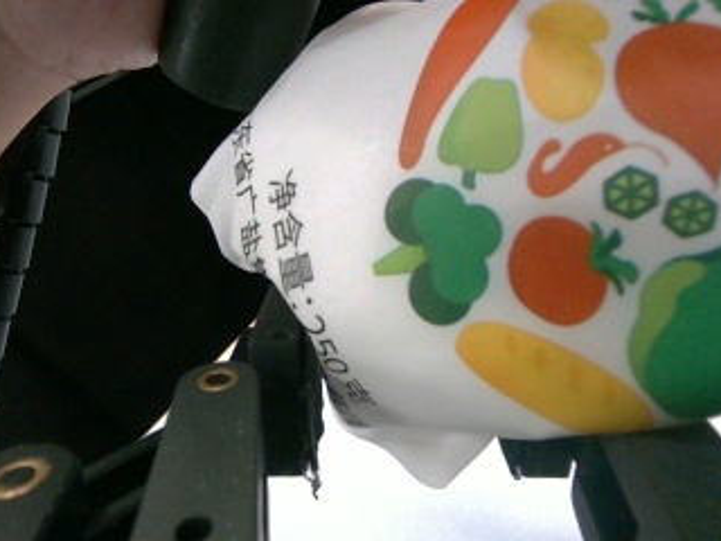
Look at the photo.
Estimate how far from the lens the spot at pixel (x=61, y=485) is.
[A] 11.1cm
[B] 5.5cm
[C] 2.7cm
[B]
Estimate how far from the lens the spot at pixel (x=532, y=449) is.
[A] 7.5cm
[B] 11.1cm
[A]
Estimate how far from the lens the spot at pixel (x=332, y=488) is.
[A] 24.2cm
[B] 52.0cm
[A]
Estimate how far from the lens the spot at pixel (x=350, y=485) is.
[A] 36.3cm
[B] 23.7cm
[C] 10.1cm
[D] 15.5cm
[B]
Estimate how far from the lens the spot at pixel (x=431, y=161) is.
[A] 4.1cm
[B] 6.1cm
[B]
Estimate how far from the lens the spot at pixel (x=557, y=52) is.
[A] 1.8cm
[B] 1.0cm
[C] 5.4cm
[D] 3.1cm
[C]
